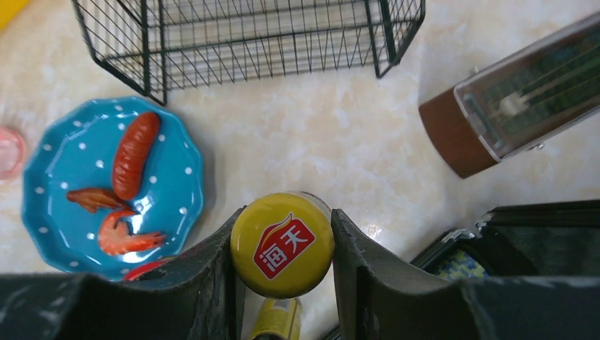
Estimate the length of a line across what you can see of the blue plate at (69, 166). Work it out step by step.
Actual span: about 19.3 cm
Edges: (23, 188), (202, 188)
Apparent span = 202 - 23 = 179 px
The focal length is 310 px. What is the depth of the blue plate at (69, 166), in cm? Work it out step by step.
Distance from the camera = focal length * actual span / apparent span = 310 * 19.3 / 179 = 33.4 cm
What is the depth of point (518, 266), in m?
0.268
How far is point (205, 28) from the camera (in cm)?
35.6
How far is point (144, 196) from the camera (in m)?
0.329
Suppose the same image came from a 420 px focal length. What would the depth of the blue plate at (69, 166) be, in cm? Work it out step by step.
Distance from the camera = focal length * actual span / apparent span = 420 * 19.3 / 179 = 45.3 cm
